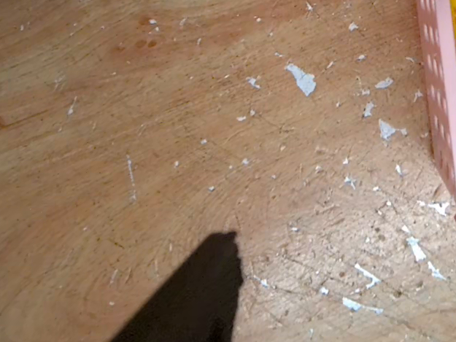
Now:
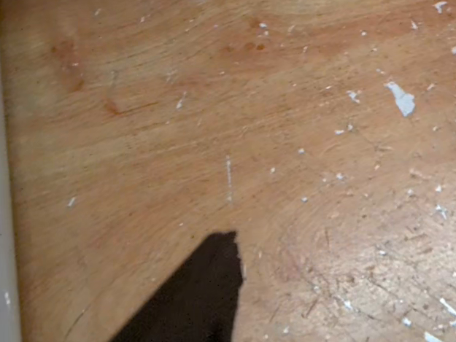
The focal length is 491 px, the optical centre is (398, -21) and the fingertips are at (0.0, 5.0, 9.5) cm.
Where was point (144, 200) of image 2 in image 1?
[42, 210]
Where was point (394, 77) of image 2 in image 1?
[293, 59]
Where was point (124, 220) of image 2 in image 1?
[23, 232]
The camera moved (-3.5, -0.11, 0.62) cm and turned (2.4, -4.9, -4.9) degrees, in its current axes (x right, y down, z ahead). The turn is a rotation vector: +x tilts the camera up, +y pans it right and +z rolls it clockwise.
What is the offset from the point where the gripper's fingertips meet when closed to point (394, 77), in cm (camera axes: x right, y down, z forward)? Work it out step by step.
Match in image 1: (293, 59)
Lens distortion: small
Corrected for the turn = (293, 59) rotated by (-2.4, 4.9, 4.9) degrees = (328, 71)
Parallax in x = 328 - 394 = -66 px
Pixels from centre = 328 - 398 = -70 px
Depth = (focal length · move right - pixels from centre · move ahead) / parallax = (491 · (-3.5) - (-70) · 0.62) / (-66) = (-1718.5 - (-43.4)) / (-66) = -1675.1 / (-66) = 25.4 cm
Right of the camera ≈ -0.2 cm
Down from the camera ≈ 4.8 cm
Offset = (right, down, depth) - fingertips = (-0.2, 4.8, 25.4) - (0.0, 5.0, 9.5) = (-0.2, -0.2, 15.9) cm
Would the fingertips close on that exact spot? no
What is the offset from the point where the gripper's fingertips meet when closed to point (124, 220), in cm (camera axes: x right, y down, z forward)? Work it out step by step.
Match in image 1: (23, 232)
Lens distortion: small
Corrected for the turn = (23, 232) rotated by (-2.4, 4.9, 4.9) degrees = (59, 212)
Parallax in x = 59 - 124 = -65 px
Pixels from centre = 59 - 398 = -339 px
Depth = (focal length · move right - pixels from centre · move ahead) / parallax = (491 · (-3.5) - (-339) · 0.62) / (-65) = (-1718.5 - (-210.18)) / (-65) = -1508.32 / (-65) = 23.2 cm
Right of the camera ≈ -13.0 cm
Down from the camera ≈ 10.7 cm
Offset = (right, down, depth) - fingertips = (-13.0, 10.7, 23.2) - (0.0, 5.0, 9.5) = (-13.0, 5.7, 13.7) cm
Would the fingertips close on that exact spot? no
